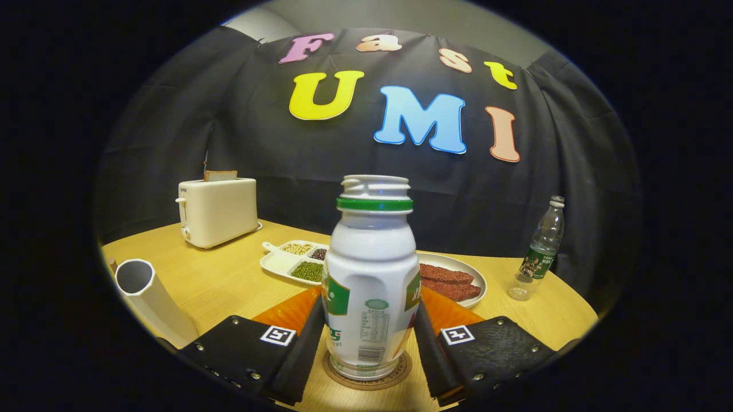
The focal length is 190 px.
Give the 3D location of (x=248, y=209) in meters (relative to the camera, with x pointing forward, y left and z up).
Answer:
(0.414, 0.316, 0.012)

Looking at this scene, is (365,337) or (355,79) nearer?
(365,337)

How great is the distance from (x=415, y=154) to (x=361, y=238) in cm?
57.7

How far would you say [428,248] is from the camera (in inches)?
25.23

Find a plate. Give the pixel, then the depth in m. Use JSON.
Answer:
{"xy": [479, 281], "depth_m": 0.281}

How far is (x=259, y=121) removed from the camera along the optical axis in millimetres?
598

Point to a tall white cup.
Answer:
(149,297)

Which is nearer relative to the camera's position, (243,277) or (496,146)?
(243,277)

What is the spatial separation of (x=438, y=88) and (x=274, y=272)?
0.817m

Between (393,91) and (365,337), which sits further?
(393,91)

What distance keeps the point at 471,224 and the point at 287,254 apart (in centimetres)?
59.7

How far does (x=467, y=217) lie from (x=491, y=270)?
0.278 metres

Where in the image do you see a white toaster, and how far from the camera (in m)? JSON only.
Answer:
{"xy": [216, 211], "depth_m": 0.306}

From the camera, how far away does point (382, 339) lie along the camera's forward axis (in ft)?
0.279

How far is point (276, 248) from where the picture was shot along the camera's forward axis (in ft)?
1.118

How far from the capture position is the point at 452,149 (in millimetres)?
568

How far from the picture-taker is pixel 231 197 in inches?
13.73

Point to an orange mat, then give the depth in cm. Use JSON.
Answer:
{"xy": [290, 312], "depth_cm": 8.9}

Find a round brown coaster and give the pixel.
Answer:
(337,375)

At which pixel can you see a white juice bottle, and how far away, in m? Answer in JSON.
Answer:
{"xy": [371, 275], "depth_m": 0.079}

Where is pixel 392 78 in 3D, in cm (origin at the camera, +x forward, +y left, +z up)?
(53.0, -8.5, 59.3)

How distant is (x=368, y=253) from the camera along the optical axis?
0.267 ft

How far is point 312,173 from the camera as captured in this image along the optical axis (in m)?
0.625
